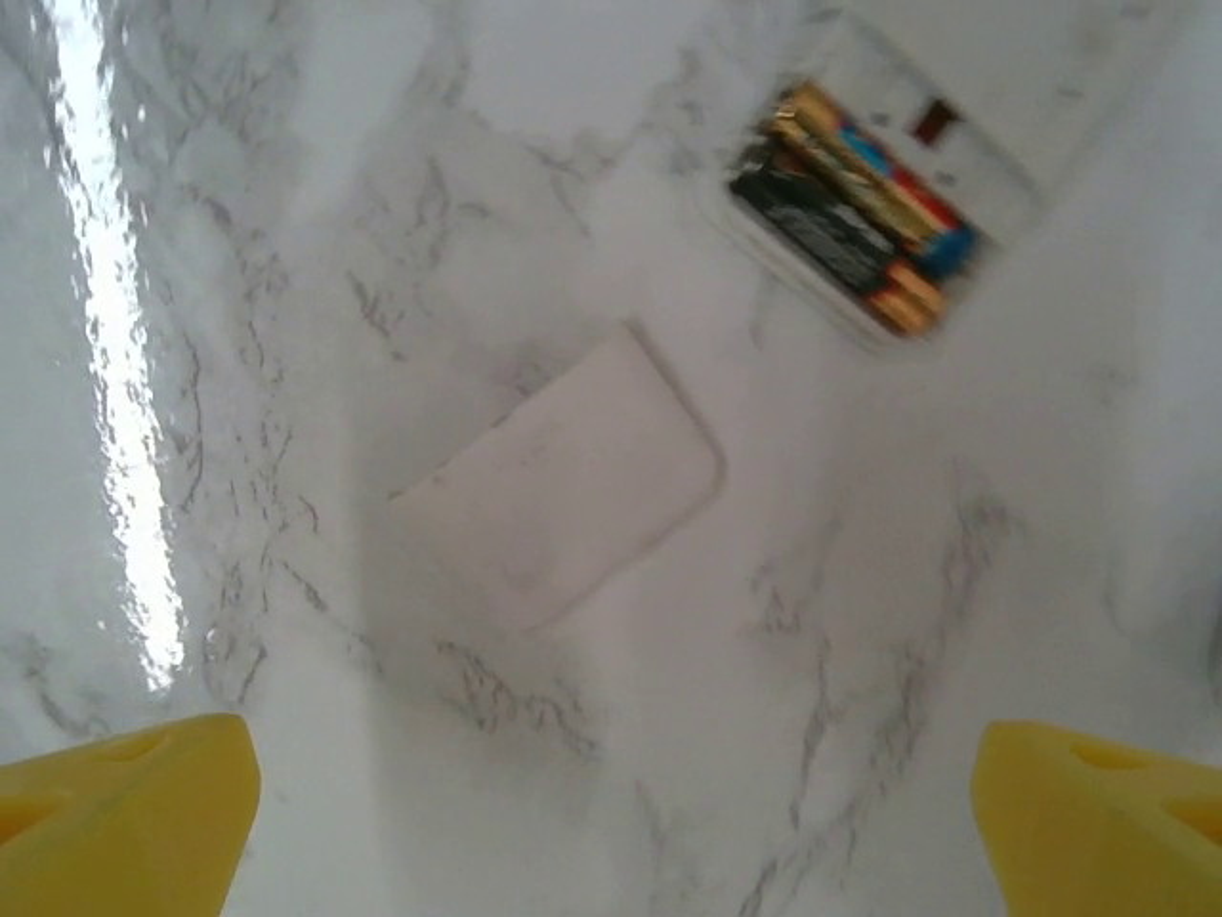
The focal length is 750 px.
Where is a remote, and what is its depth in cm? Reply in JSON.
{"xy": [993, 86], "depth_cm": 13.2}
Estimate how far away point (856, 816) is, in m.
0.175
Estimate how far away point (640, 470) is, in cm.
14.6
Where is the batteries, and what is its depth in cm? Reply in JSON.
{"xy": [850, 201], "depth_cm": 12.9}
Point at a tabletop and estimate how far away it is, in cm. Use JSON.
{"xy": [287, 230], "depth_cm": 12.6}
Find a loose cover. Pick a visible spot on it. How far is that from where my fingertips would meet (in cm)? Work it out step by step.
Where the fingertips would meet: at (615, 755), depth ≈ 9.3 cm
Loose cover: at (554, 478), depth ≈ 14.3 cm
Forward = object depth − fingertip depth = 14.3 − 9.3 = 5.0 cm
Right of the fingertips ≈ -1.1 cm
Down from the fingertips ≈ -3.3 cm
Straight-line distance = √(forward² + right² + down²) = √(5.0² + (-1.1)² + (-3.3)²) = 6.1 cm
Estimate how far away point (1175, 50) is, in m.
0.145
